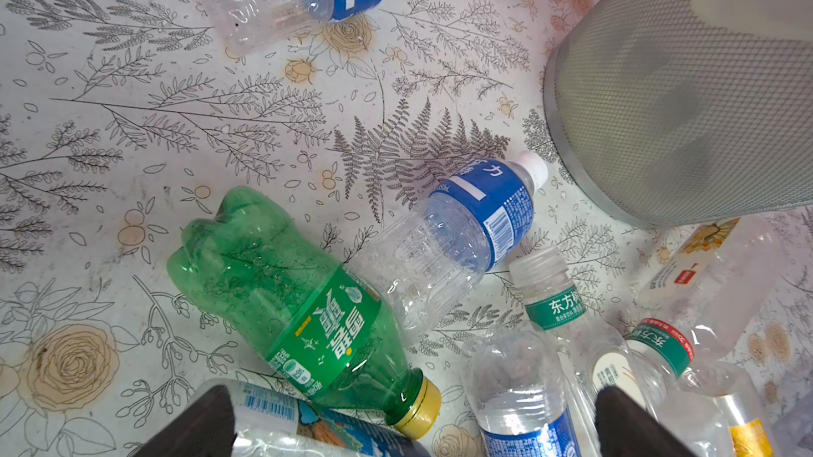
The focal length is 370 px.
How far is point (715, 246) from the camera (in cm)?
32.7
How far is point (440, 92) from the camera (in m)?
0.32
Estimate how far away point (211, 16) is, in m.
0.27
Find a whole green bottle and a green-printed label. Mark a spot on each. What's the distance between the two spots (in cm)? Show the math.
Whole green bottle: at (249, 270), depth ≈ 18.4 cm
Green-printed label: at (312, 351), depth ≈ 18.1 cm
Difference in the image plane ≈ 4.8 cm
Depth difference = 18.4 − 18.1 = 0.3 cm
Straight-line distance = √(difference in the image plane² + depth difference²) = √(4.8² + 0.3²) = 4.8 cm
